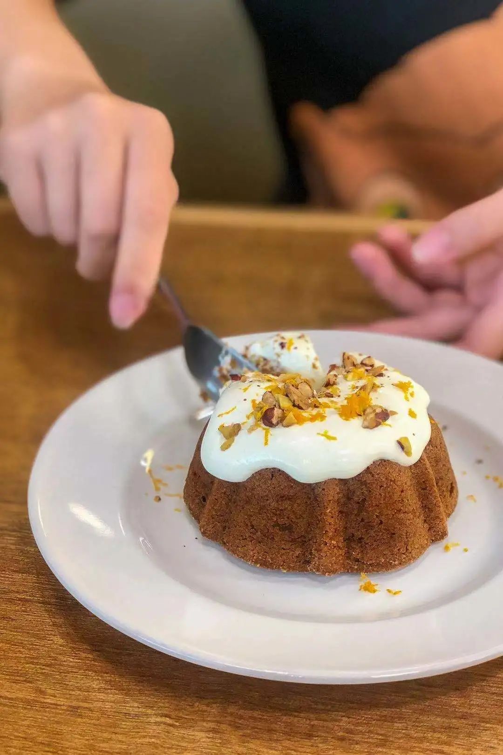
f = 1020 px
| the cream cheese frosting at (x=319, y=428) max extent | 8 cm. |
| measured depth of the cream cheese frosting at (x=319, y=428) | 36 cm. |
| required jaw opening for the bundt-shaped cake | 10 cm. |
